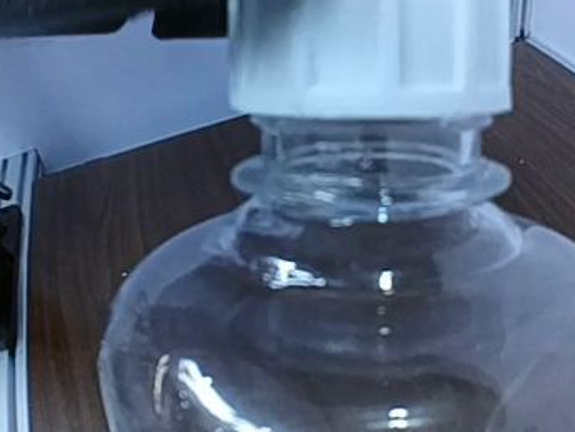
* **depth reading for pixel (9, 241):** 550 mm
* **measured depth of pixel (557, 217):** 486 mm
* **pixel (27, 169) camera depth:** 663 mm
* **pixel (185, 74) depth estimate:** 677 mm
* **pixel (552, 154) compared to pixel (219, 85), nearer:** Pixel (552, 154)
